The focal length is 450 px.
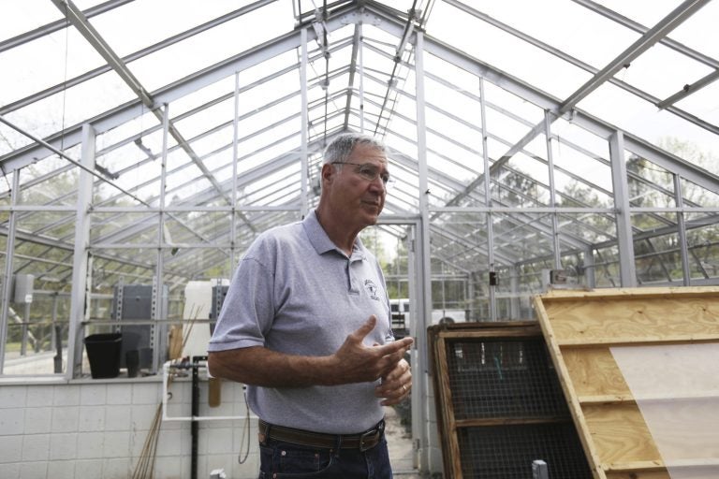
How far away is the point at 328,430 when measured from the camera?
3.45 ft

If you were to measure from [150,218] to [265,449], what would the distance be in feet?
14.3

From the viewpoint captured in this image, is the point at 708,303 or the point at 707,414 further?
the point at 708,303

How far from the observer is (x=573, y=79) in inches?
190

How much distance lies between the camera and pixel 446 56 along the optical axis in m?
5.27

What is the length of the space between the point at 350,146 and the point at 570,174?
4.71 m

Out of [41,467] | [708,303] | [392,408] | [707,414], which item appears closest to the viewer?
[707,414]

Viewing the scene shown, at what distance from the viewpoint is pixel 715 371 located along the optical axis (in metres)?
1.35

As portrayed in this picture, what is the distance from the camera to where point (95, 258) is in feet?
15.9

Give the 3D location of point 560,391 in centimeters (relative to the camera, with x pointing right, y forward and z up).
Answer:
(144, 319, -109)

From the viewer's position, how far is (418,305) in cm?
484

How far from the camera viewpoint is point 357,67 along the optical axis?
6270 mm

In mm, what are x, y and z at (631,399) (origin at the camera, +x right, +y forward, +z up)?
(1051, 1722, -617)

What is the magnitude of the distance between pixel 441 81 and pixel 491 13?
37.0 inches

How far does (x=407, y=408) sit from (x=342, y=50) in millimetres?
5068

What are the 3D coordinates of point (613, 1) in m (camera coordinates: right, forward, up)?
(2.20, 3.85, 2.06)

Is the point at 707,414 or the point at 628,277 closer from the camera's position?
the point at 707,414

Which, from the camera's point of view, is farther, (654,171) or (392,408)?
(392,408)

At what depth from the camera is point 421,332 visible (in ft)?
15.6

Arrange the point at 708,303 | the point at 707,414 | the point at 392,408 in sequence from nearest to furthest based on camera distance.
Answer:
the point at 707,414 → the point at 708,303 → the point at 392,408

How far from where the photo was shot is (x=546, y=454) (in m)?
2.99

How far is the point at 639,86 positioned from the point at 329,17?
11.3 ft

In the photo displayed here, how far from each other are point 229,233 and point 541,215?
3.53 meters
